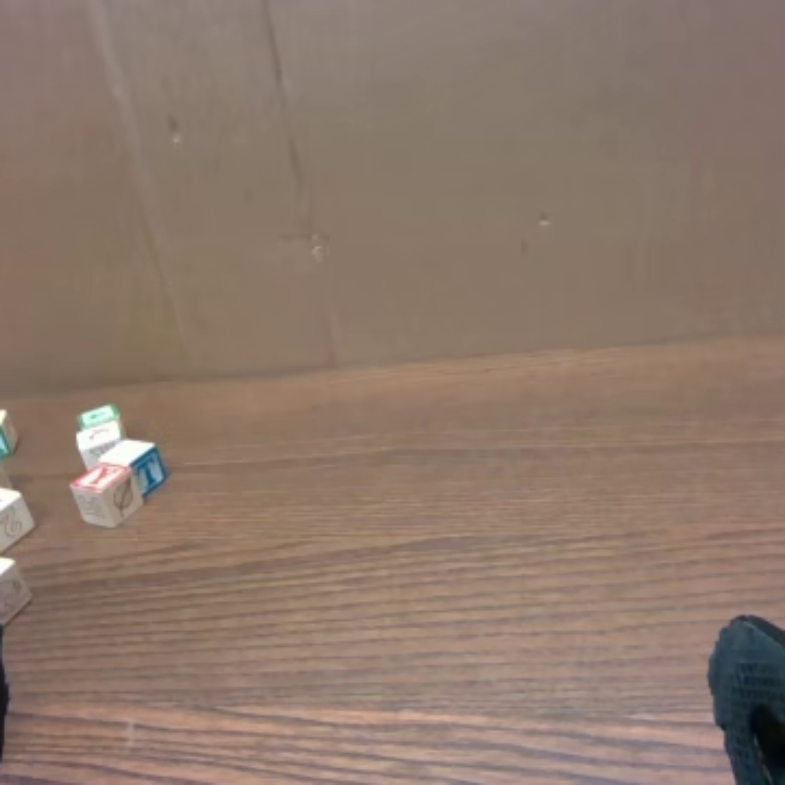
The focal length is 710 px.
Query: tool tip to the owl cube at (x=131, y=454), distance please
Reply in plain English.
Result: Distance from the claw tips to the owl cube at (x=131, y=454) is estimated at 434 millimeters.
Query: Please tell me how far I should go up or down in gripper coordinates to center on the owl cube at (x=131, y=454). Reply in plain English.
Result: For the arm to point straight at the owl cube at (x=131, y=454), its up/down shift in the gripper frame is 175 millimeters down.
